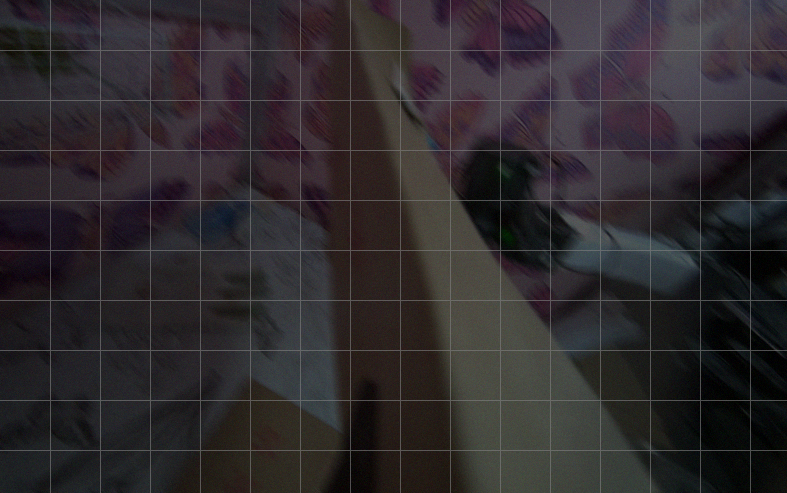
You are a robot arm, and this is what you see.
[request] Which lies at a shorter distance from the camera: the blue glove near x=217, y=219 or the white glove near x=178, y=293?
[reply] the white glove
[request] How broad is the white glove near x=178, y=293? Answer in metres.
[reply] 0.133 m
